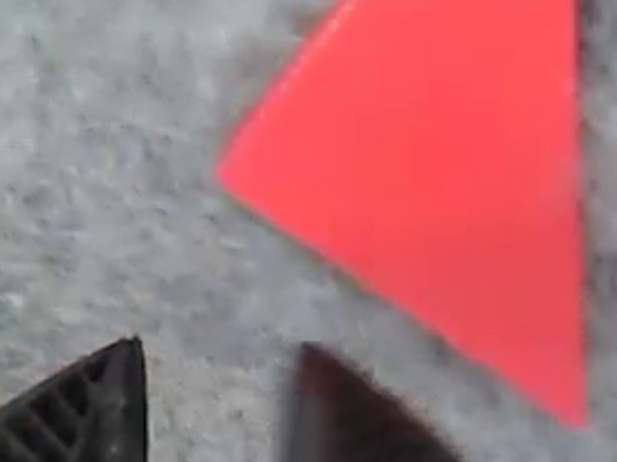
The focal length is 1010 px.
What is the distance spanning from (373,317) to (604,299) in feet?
0.11

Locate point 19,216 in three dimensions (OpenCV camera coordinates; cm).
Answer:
(-4.6, -0.2, 15.7)

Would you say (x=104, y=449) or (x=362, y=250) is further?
(x=362, y=250)

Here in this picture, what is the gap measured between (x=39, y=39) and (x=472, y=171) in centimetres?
6.4

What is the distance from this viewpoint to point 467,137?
13.8 centimetres

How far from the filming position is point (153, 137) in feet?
0.49

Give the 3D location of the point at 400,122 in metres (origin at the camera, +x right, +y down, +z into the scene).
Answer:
(0.012, -0.015, 0.137)

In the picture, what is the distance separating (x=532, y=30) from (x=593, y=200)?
3.1cm

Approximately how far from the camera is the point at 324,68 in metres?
0.13

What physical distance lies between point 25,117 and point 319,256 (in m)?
0.05

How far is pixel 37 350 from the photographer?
170 millimetres

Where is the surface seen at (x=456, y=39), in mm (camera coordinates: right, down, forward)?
(19, -25, 131)

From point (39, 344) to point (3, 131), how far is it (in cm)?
4.0

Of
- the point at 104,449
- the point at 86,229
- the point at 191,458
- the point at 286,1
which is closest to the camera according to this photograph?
the point at 104,449

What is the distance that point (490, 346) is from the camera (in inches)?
6.08

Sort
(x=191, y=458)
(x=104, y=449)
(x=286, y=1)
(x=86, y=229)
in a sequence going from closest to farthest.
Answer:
1. (x=104, y=449)
2. (x=286, y=1)
3. (x=86, y=229)
4. (x=191, y=458)

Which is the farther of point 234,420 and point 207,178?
point 234,420

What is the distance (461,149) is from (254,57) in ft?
0.10

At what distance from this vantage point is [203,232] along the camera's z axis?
156mm

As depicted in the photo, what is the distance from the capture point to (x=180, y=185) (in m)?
0.15

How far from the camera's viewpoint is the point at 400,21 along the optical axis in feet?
0.43

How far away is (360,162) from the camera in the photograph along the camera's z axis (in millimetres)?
141

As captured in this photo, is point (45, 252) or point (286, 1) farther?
point (45, 252)
